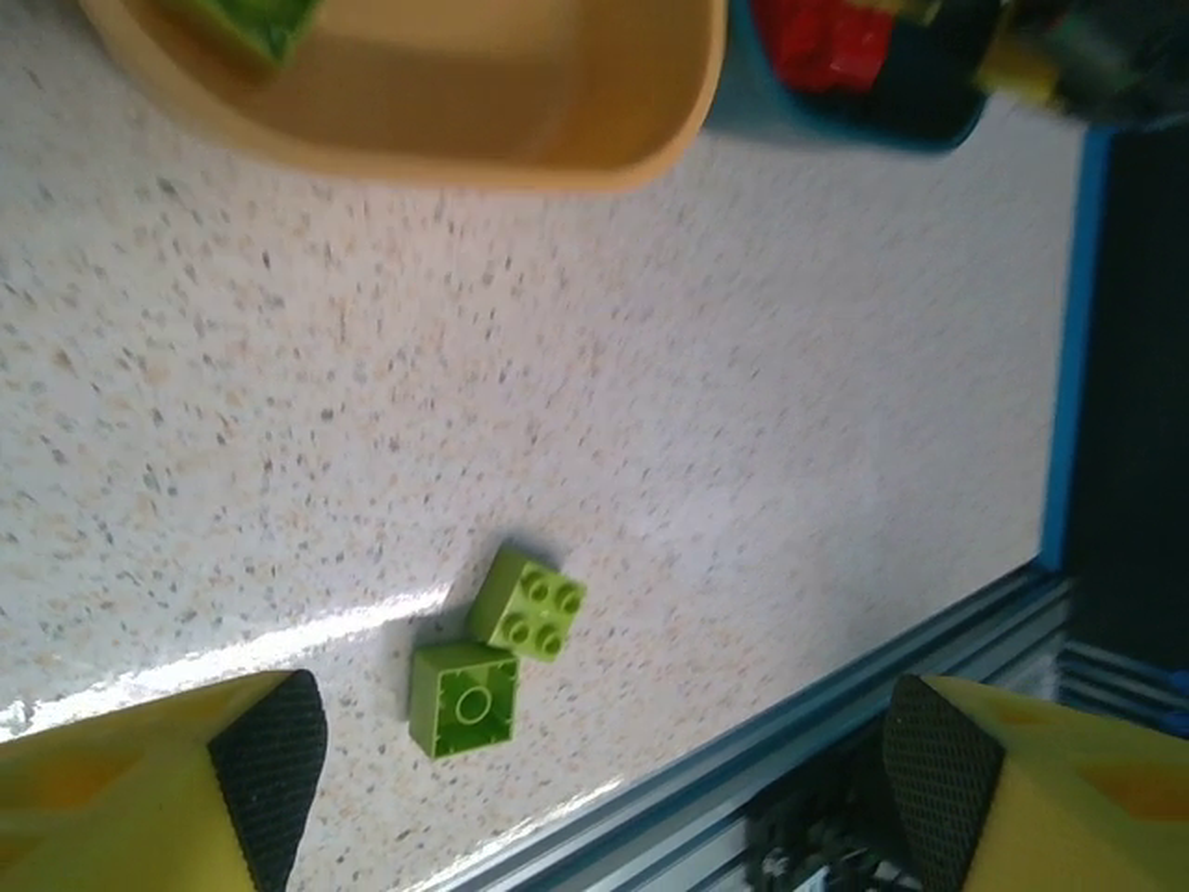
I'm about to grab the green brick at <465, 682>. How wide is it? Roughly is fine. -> Approx. 4 cm.
